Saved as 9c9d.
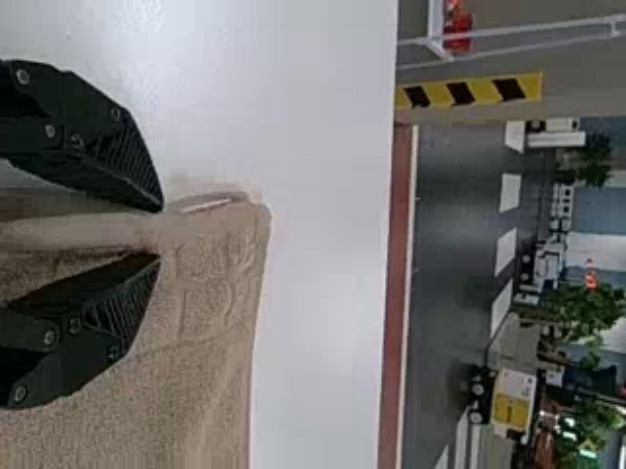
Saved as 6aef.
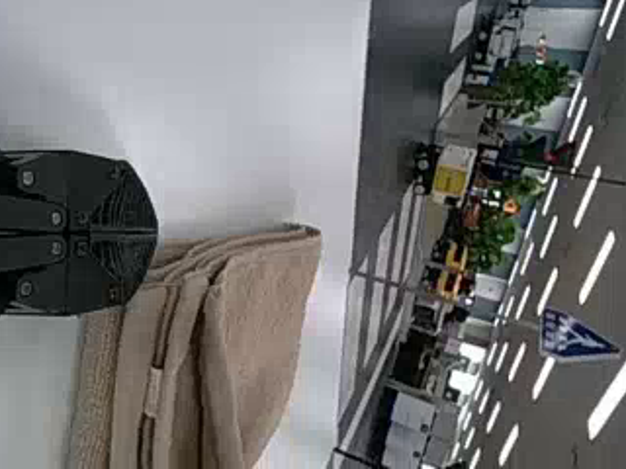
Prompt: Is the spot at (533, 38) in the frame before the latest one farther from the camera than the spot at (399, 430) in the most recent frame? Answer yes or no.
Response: No.

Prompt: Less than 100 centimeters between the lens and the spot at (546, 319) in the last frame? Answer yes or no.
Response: No.

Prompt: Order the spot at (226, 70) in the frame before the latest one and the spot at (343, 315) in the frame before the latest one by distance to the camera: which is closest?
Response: The spot at (226, 70) in the frame before the latest one.

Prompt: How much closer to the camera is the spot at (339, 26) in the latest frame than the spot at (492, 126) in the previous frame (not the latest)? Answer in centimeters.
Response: 472.1 centimeters.

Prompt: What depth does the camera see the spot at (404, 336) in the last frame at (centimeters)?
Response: 905.1 centimeters.

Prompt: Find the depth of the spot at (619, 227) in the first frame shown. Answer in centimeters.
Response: 1243.7 centimeters.

